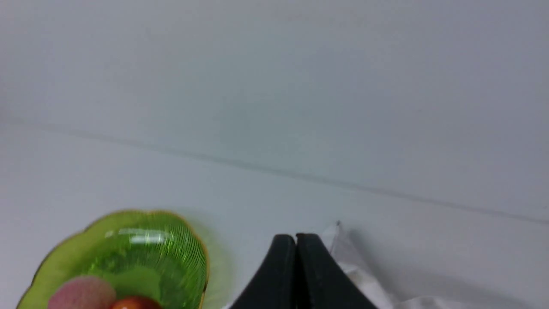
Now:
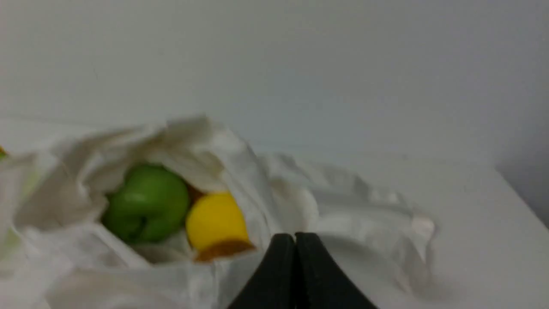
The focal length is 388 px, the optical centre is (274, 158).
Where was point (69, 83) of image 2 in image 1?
[236, 156]
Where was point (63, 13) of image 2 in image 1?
[234, 117]
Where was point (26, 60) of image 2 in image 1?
[204, 141]
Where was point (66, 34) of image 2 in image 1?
[236, 129]
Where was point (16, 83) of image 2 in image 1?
[196, 152]
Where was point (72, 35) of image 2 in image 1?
[240, 129]
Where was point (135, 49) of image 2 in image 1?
[291, 142]
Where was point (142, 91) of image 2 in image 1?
[295, 167]
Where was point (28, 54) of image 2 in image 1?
[205, 137]
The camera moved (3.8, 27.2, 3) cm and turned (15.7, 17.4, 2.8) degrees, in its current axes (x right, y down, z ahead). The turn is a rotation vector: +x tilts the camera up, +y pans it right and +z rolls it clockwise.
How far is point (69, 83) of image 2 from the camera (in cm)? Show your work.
Match in image 1: (236, 156)
Lens distortion: small
Without the rotation = (236, 156) rotated by (-15.7, -17.4, -2.8) degrees = (107, 276)
Disparity in y = 276 - 83 = 193 px
Pixels from centre = 276 - 158 = 118 px
Depth = (focal length · move down - pixels from centre · move ahead) / disparity = (388 · 27.2 - 118 · 3) / 193 = (10553.6 - 354) / 193 = 10199.6 / 193 = 52.8 cm
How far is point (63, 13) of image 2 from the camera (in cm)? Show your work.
Match in image 1: (234, 117)
Lens distortion: small
Without the rotation = (234, 117) rotated by (-15.7, -17.4, -2.8) degrees = (106, 231)
Disparity in y = 231 - 13 = 218 px
Pixels from centre = 231 - 158 = 73 px
Depth = (focal length · move down - pixels from centre · move ahead) / disparity = (388 · 27.2 - 73 · 3) / 218 = (10553.6 - 219) / 218 = 10334.6 / 218 = 47.4 cm
